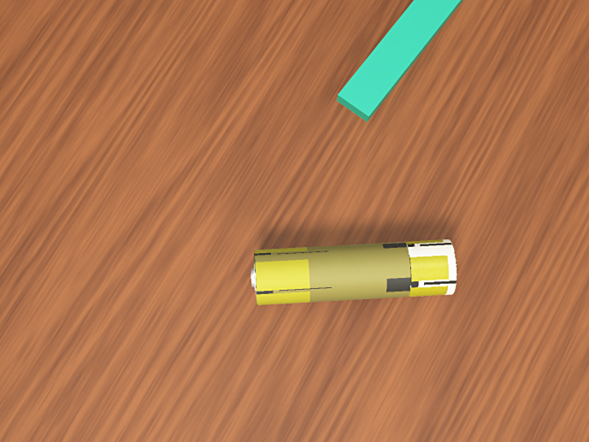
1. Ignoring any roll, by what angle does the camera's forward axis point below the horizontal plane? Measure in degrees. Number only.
75
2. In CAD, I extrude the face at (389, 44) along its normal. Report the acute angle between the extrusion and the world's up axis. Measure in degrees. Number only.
0
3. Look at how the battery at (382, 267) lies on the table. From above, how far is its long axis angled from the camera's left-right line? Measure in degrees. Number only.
3
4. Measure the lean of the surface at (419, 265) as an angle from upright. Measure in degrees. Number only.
85
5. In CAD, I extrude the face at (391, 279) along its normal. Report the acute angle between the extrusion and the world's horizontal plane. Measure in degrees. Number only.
58
